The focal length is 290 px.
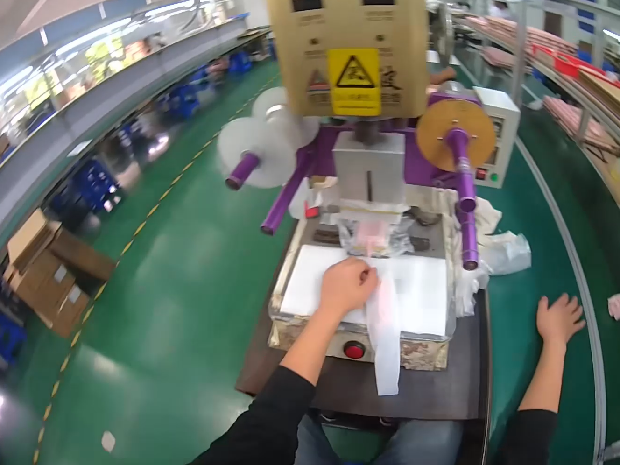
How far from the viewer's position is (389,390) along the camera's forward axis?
1.485 feet

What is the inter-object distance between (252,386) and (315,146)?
54.9 centimetres

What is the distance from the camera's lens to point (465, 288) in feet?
1.953

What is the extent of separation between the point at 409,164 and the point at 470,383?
0.494 m

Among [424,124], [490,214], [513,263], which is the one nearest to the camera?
[424,124]

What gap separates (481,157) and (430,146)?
96 mm

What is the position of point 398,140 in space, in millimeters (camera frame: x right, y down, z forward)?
(152, -160, 464)

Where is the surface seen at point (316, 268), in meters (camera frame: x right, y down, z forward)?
(0.015, 0.079, 0.639)

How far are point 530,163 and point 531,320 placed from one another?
676 millimetres

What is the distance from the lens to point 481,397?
45.3cm

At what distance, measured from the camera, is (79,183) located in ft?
7.243

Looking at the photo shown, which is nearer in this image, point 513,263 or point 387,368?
point 387,368

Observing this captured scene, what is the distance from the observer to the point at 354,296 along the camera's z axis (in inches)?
20.87

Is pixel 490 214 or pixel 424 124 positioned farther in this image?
pixel 490 214

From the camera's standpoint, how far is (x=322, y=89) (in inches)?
11.90

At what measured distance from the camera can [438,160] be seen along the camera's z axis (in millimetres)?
473

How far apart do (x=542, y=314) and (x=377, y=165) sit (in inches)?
19.41

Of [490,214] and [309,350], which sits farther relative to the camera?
[490,214]

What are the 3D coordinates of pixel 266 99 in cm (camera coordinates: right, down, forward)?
(-9.2, -27.9, 55.3)

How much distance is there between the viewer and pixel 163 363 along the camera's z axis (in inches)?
84.71

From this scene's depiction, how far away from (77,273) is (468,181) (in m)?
2.255

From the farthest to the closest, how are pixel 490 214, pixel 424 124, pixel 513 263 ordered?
pixel 490 214 > pixel 513 263 > pixel 424 124

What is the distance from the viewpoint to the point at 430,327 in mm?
503
